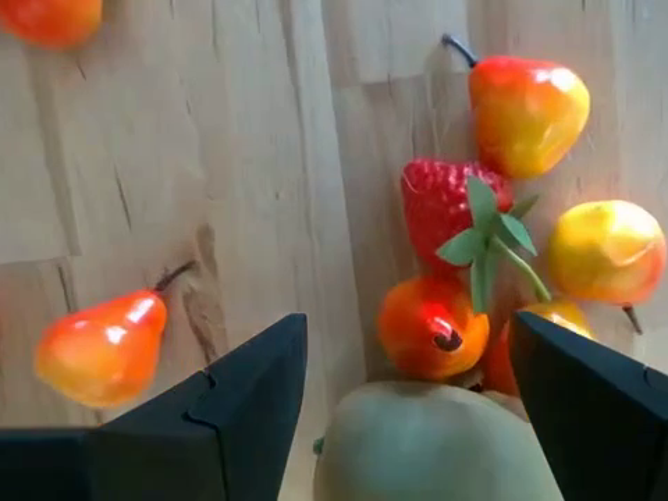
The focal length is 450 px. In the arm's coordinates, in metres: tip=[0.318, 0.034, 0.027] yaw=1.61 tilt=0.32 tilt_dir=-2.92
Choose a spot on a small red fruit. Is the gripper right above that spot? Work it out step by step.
Small red fruit: pixel (434, 178)
Going straight down, the gripper lands at: (416, 318)
Offset right in the image ~ 0.004 m
Offset up in the image ~ 0.037 m
Image right, in the arm's axes = (cos(yaw), sin(yaw)) = (cos(1.61), sin(1.61)) = (-0.039, 0.999)
Image up, in the arm's axes = (-sin(yaw), cos(yaw)) = (-0.999, -0.039)
Move = offset right * image right + offset up * image up = 0.004 * (-0.039, 0.999) + 0.037 * (-0.999, -0.039) = (-0.037, 0.003) m
Target = tip + move = (0.318, 0.034) + (-0.037, 0.003) = (0.281, 0.037) m
Distance to move = sqrt((-0.037)**2 + 0.003**2) = 0.037 m
Lined up (within 0.02 m)? 0.037 >= 0.02, so no
